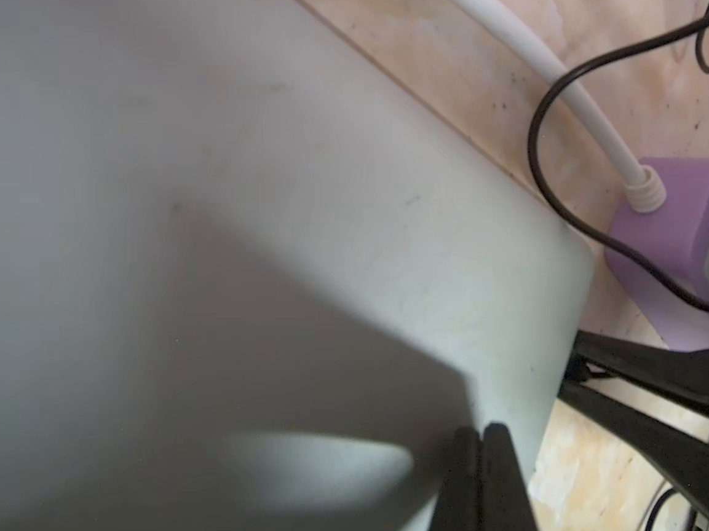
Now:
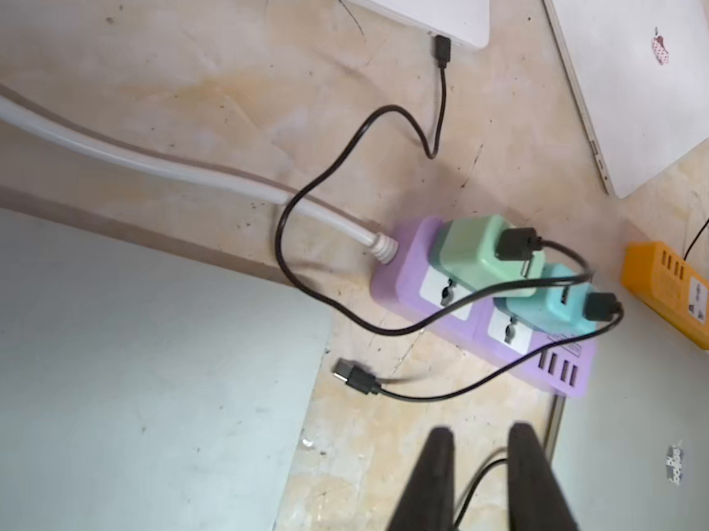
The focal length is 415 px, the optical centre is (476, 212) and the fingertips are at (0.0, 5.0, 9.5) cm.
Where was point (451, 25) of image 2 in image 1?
out of view
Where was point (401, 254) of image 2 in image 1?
[673, 205]
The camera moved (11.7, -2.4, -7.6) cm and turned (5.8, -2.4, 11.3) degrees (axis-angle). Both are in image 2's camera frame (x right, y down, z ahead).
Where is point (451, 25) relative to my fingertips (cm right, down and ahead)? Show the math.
Same point in image 1: out of view, so can't triangulate
Depth ~ 27.3 cm
Right of the camera ~ -1.6 cm
Down from the camera ~ -11.6 cm
Offset = (right, down, depth) - fingertips = (-1.6, -11.6, 27.3) - (0.0, 5.0, 9.5) = (-1.6, -16.6, 17.8) cm
Between the fingers? no
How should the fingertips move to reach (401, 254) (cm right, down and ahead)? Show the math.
Same point in image 1: (673, 205)
Lens distortion: small
With the camera's turn undone = (673, 205) rotated by (-5.8, 2.4, -11.3) degrees = (693, 206)
Parallax in x = 693 - 401 = 292 px
Pixels from centre = 693 - 476 = 217 px
Depth = (focal length * move right - pixels from centre * move ahead) / parallax = (415 * 11.7 - 217 * (-7.6)) / 292 = (4855.5 - (-1649.2)) / 292 = 6504.7 / 292 = 22.3 cm
Right of the camera ~ -4.0 cm
Down from the camera ~ 2.1 cm
Offset = (right, down, depth) - fingertips = (-4.0, 2.1, 22.3) - (0.0, 5.0, 9.5) = (-4.0, -2.9, 12.8) cm
Between the fingers? no
